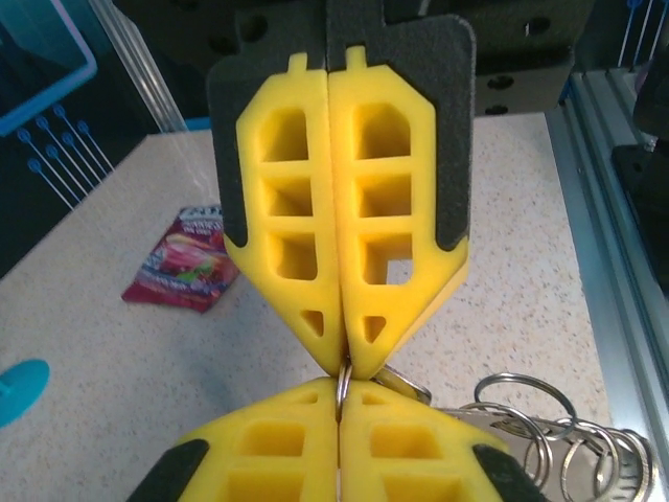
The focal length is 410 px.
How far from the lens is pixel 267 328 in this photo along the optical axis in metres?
0.39

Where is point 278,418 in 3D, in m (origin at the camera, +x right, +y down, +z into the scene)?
(-0.010, 0.030, 0.072)

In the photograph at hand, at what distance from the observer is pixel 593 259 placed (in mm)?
366

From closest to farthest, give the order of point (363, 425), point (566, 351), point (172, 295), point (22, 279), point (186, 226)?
point (363, 425) < point (566, 351) < point (172, 295) < point (186, 226) < point (22, 279)

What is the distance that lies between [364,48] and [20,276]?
0.65m

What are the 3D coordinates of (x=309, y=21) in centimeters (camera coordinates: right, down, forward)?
(-0.5, -4.5, 7.9)

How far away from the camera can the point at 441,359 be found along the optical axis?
0.33 meters

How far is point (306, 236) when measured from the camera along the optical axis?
0.09m

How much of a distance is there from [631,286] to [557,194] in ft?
0.41

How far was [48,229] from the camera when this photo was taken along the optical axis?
0.62 m

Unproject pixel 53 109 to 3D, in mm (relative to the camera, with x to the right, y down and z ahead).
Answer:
(-433, -218, 621)

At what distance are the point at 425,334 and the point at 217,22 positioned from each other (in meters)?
0.30

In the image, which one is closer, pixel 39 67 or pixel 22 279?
pixel 22 279

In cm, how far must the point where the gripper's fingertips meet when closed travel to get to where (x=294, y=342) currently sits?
28.4

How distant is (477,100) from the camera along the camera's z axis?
0.12 meters

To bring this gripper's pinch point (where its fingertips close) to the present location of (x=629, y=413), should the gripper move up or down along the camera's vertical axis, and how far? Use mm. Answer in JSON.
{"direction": "down", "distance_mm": 75}

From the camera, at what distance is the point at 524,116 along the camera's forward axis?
1.785 ft

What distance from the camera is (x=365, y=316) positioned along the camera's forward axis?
0.08 metres

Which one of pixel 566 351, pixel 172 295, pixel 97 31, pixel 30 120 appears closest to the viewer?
pixel 566 351

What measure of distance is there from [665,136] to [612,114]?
0.22 meters

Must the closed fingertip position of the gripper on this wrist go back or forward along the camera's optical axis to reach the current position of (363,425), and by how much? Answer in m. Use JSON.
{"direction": "back", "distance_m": 0.024}

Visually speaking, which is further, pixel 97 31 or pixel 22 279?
pixel 97 31

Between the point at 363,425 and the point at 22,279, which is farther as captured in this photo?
the point at 22,279

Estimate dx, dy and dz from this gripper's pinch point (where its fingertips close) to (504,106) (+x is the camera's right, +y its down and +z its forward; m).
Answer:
(0.048, -0.076, 0.025)

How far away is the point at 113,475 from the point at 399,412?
0.34 meters

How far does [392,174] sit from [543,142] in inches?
19.61

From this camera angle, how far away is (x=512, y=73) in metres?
0.10
